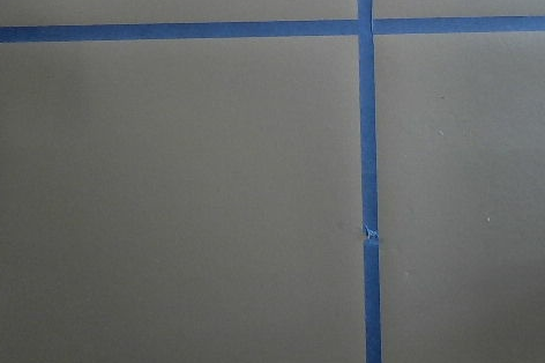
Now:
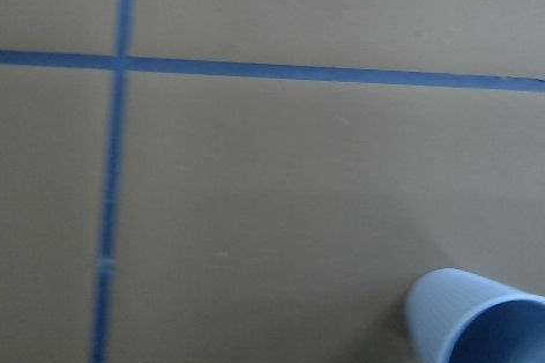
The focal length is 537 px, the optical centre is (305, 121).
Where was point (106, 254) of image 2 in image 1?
[372, 226]
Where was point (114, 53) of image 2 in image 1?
[357, 16]
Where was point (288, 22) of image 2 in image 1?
out of view
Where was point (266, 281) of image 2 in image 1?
[534, 243]
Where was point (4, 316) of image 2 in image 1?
[273, 296]
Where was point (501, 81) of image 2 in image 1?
out of view
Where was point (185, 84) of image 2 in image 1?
[434, 44]
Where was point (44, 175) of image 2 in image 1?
[300, 150]
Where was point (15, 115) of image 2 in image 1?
[264, 90]
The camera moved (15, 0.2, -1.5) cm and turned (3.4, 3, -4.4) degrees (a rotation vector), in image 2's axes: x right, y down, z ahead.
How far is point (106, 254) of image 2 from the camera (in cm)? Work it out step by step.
In image 1: (372, 226)
Lens distortion: small
Without the rotation = (372, 226) rotated by (-3.4, -3, 4.4) degrees = (335, 263)
Disparity in x = 335 - 106 = 229 px
Pixels from centre = 335 - 305 = 30 px
Depth = (focal length * move right - pixels from centre * move ahead) / disparity = (537 * 15 - 30 * (-1.5)) / 229 = (8055 - (-45)) / 229 = 8100 / 229 = 35.4 cm
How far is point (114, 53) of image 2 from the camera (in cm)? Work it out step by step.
In image 1: (357, 16)
Lens distortion: small
Without the rotation = (357, 16) rotated by (-3.4, -3, 4.4) degrees = (335, 52)
Disparity in x = 335 - 114 = 221 px
Pixels from centre = 335 - 305 = 30 px
Depth = (focal length * move right - pixels from centre * move ahead) / disparity = (537 * 15 - 30 * (-1.5)) / 221 = (8055 - (-45)) / 221 = 8100 / 221 = 36.7 cm
